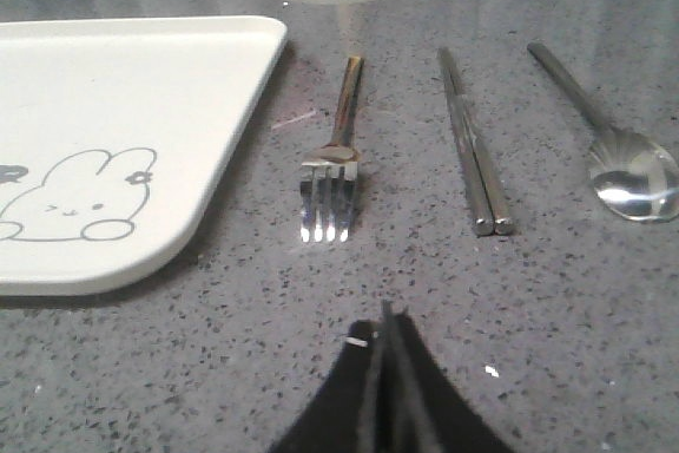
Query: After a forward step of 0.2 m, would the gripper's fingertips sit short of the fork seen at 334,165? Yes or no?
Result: no
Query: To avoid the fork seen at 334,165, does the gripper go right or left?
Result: right
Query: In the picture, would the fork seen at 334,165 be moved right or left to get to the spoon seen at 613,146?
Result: right
